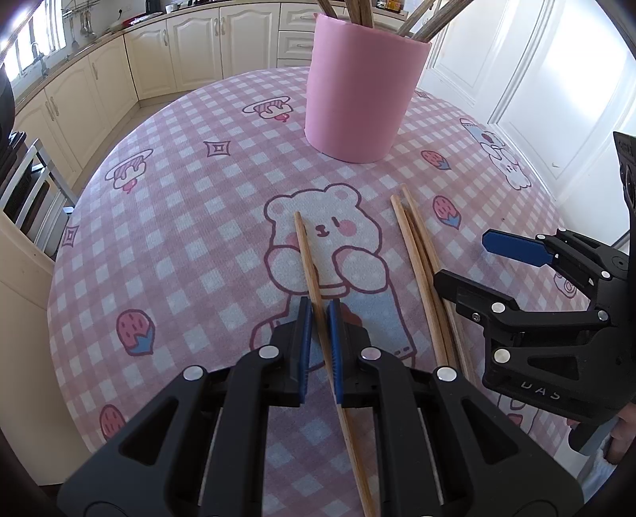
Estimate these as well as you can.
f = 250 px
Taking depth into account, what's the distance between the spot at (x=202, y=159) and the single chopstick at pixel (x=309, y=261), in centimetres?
The distance is about 12.3 cm.
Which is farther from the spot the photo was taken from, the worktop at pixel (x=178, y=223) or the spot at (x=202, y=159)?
I'd go with the spot at (x=202, y=159).
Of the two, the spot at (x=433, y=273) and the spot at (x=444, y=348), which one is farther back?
The spot at (x=433, y=273) is further.
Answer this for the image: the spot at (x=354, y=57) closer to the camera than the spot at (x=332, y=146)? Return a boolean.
True
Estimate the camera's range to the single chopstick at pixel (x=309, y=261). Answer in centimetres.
The depth is 13.8 cm.
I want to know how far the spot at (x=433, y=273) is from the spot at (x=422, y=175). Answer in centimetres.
I get 9.4 cm.
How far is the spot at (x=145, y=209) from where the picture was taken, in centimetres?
It's about 14.3 cm away.
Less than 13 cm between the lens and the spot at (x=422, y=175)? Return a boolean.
False
